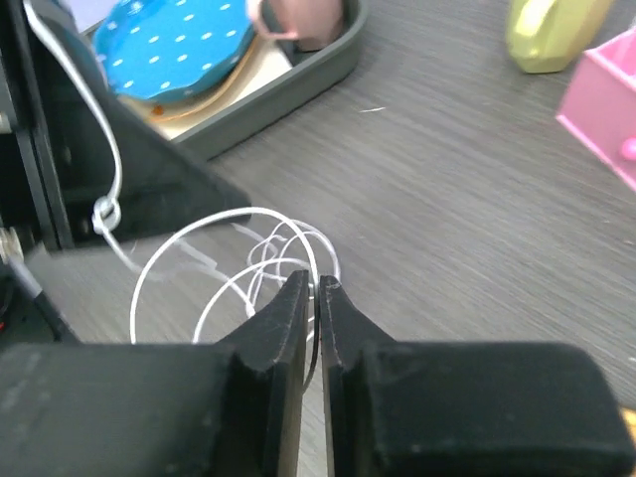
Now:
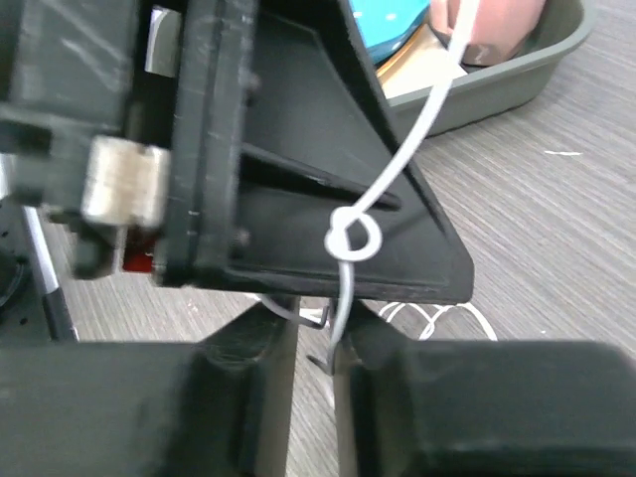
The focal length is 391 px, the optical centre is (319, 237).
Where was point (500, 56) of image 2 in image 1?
[322, 42]
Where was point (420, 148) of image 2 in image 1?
[277, 128]
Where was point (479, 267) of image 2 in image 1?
[322, 205]
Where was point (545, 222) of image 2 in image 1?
[362, 163]
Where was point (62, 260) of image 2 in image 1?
[39, 272]
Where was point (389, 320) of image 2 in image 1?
[268, 254]
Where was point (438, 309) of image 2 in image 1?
[298, 239]
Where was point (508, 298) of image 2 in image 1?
[340, 221]
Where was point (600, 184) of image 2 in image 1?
[397, 128]
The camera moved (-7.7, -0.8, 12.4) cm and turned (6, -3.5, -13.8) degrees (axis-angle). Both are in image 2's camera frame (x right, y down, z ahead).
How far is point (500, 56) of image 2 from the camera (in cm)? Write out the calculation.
Match in image 1: (322, 42)
Lens distortion: small
Without the rotation = (322, 42) rotated by (-6, 3.5, 13.8) degrees = (385, 98)
Parallax in x = 385 - 500 = -115 px
Pixels from centre = 385 - 319 = 66 px
Depth = (focal length · move right - pixels from centre · move ahead) / parallax = (391 · (-7.7) - 66 · 12.4) / (-115) = (-3010.7 - 818.4) / (-115) = -3829.1 / (-115) = 33.3 cm
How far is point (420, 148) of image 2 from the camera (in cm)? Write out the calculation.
Match in image 1: (277, 128)
Lens distortion: small
Without the rotation = (277, 128) rotated by (-6, 3.5, 13.8) degrees = (323, 167)
Parallax in x = 323 - 420 = -97 px
Pixels from centre = 323 - 319 = 4 px
Depth = (focal length · move right - pixels from centre · move ahead) / parallax = (391 · (-7.7) - 4 · 12.4) / (-97) = (-3010.7 - 49.6) / (-97) = -3060.3 / (-97) = 31.5 cm
